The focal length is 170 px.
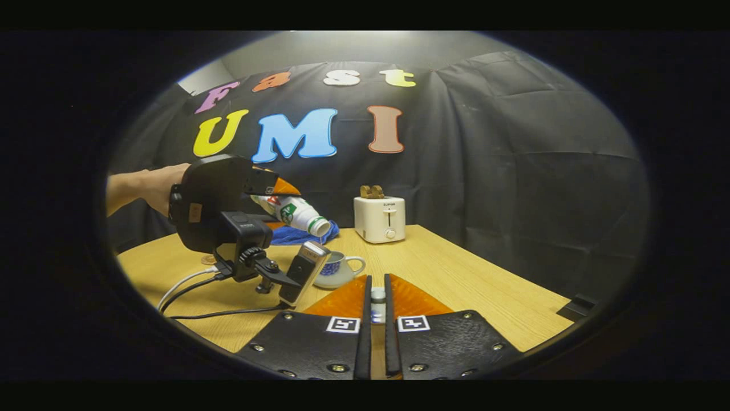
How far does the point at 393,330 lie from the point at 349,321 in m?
0.022

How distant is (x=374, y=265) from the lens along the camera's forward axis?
385 millimetres

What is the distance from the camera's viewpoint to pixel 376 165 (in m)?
0.688

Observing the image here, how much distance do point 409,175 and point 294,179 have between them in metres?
0.489

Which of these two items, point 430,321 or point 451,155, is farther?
point 451,155

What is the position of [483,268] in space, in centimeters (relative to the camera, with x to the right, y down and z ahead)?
(27.3, 12.8, 30.9)

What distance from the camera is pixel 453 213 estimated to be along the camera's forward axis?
2.268 ft

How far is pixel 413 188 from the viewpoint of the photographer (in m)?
0.731

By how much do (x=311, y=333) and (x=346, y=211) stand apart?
2.213ft

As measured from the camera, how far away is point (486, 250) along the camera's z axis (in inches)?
22.79

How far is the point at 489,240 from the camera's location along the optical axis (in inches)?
22.47

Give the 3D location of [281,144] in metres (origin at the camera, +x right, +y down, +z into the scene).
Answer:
(-0.361, -0.363, 0.607)

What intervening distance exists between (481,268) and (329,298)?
36.5cm

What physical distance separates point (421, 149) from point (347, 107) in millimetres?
400

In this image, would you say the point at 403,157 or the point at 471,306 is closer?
the point at 471,306

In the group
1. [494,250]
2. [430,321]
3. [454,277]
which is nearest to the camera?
[430,321]

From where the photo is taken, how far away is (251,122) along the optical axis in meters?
0.543

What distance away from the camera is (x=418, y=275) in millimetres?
324

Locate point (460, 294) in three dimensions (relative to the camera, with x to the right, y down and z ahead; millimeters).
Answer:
(164, 147, 233)

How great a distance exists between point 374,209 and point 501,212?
0.513 m

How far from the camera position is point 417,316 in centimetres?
6.9

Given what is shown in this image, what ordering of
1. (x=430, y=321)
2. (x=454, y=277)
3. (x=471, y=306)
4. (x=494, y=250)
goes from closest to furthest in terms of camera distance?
(x=430, y=321) < (x=471, y=306) < (x=454, y=277) < (x=494, y=250)

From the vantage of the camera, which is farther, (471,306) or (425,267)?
(425,267)
